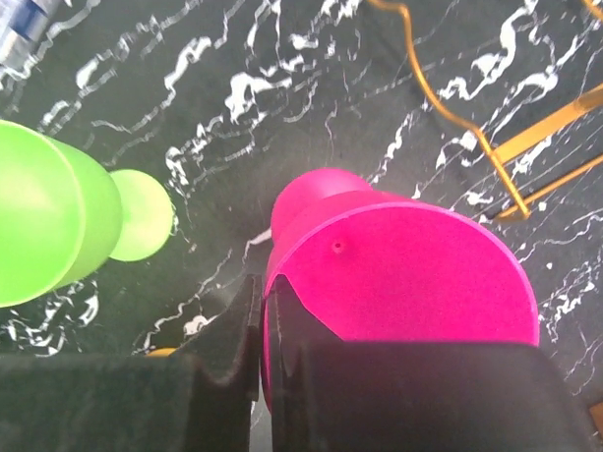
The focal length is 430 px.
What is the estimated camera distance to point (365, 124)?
0.350 metres

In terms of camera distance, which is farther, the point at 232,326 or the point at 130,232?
the point at 130,232

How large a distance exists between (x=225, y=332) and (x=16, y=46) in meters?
0.339

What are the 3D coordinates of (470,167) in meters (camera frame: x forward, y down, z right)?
(0.355, -0.047, 0.136)

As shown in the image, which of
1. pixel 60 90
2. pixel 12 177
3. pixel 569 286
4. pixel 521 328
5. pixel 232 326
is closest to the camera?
pixel 232 326

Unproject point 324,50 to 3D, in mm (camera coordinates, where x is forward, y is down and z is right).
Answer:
(347, -142, 18)

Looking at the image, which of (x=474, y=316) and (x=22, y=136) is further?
(x=22, y=136)

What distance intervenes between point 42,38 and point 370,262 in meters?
0.335

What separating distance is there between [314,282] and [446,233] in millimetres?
59

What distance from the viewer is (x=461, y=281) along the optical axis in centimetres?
15.1

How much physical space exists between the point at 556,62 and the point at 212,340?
385 millimetres

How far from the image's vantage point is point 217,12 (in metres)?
0.342

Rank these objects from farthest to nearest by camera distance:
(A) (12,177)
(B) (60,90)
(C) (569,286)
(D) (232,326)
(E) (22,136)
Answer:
(C) (569,286) → (B) (60,90) → (A) (12,177) → (E) (22,136) → (D) (232,326)

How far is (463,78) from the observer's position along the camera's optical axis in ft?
1.160

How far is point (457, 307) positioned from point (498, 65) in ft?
0.910

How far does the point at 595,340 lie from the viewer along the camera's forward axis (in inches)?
14.31

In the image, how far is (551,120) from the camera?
1.010 feet

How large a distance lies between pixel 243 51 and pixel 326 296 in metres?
0.244

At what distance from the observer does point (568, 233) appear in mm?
360

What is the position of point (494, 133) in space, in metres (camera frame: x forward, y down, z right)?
(0.356, -0.075, 0.156)

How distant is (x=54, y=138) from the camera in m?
0.337

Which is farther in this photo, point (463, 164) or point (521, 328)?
point (463, 164)

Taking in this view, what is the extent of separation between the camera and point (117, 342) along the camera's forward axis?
344 millimetres
